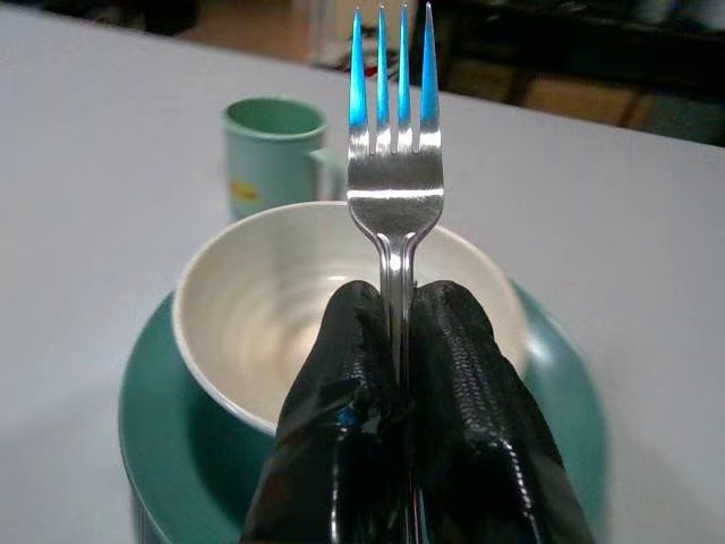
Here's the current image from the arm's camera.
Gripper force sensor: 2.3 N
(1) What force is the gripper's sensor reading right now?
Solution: The gripper's force sensor reads 2.3 N.
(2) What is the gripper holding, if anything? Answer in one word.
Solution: Fork
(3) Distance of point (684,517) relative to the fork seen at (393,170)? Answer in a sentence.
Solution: The distance of the fork seen at (393,170) from point (684,517) is about 22.2 cm.
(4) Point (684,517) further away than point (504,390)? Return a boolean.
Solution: true
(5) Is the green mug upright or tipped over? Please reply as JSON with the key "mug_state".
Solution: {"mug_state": "upright"}
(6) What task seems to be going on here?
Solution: The gripper seems to be moving a piece of cutlery around a table with dishes, perhaps to set or clear it.
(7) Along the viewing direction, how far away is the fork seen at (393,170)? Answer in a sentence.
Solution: Measured from the camera, the fork seen at (393,170) is 12.0 cm away.
